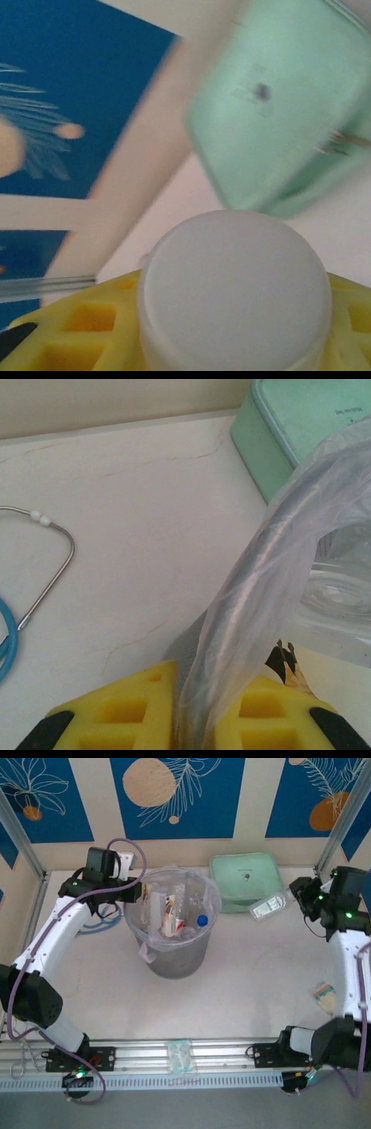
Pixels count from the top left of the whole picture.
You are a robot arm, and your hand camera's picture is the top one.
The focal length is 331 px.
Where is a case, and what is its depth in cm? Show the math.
Position in the image: (294, 93)
Opposite edges: (218, 196), (357, 18)
Size in pixels = √((357 - 218)² + (196 - 18)²) = 226 px
Real size ≈ 25.1 cm
Distance = focal length · real size / size in pixels = 331 · 25.1 / 226 = 36.8 cm
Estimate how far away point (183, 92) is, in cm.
55.8
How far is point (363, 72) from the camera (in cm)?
29.2
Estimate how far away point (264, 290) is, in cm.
6.4
